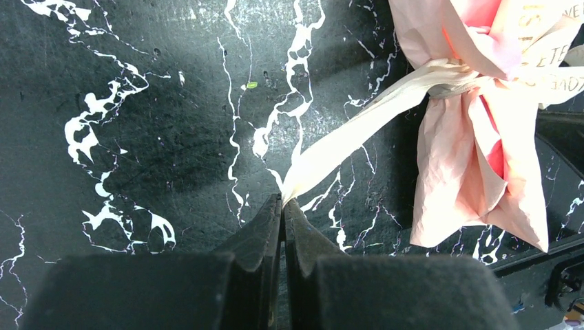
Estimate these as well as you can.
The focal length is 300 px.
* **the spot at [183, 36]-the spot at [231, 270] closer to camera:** the spot at [231, 270]
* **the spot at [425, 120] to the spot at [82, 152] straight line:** 22.3 centimetres
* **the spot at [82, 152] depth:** 17.2 centimetres
